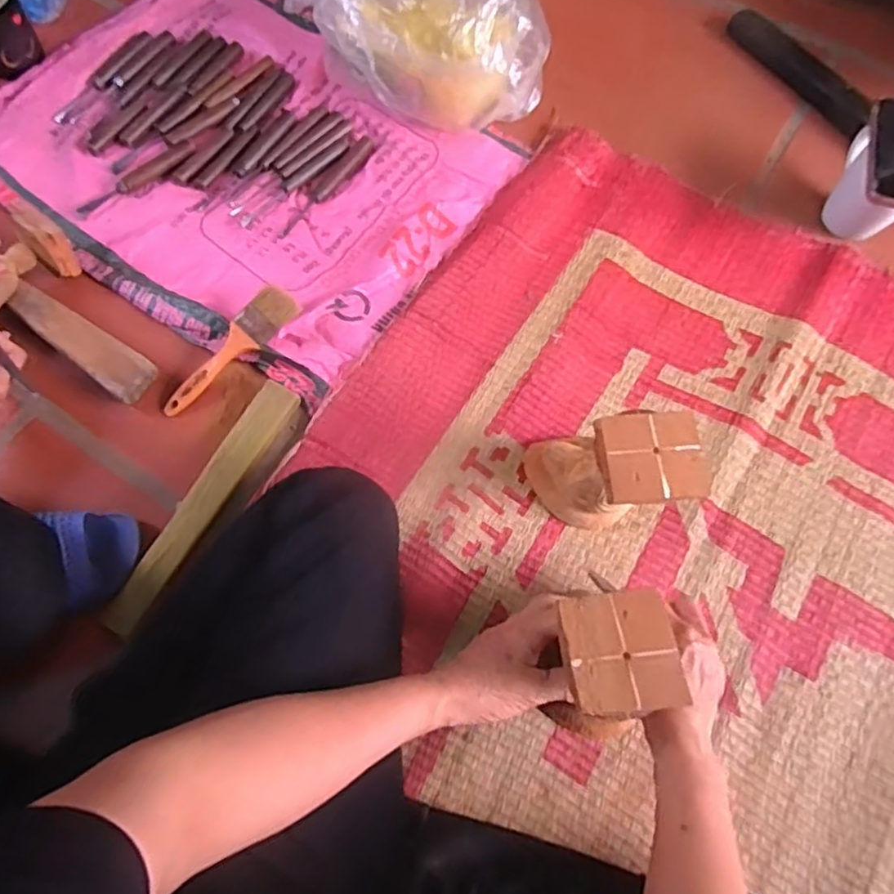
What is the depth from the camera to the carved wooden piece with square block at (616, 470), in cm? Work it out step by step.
Opposite edges: (525, 484), (701, 435)
Actual span parallel to the image plane ≈ 16.4 cm
Span in the image = √((701 - 525)² + (484 - 435)²) = 183 px
Focal length ≈ 650 px
Distance from the camera = focal length × actual span / span in the image = 650 × 16.4 / 183 = 58.3 cm
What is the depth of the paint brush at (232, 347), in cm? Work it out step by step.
Opposite edges: (163, 412), (288, 293)
Actual span parallel to the image plane ≈ 18.7 cm
Span in the image = √((288 - 163)² + (412 - 293)²) = 173 px
Distance from the camera = focal length × actual span / span in the image = 650 × 18.7 / 173 = 70.3 cm
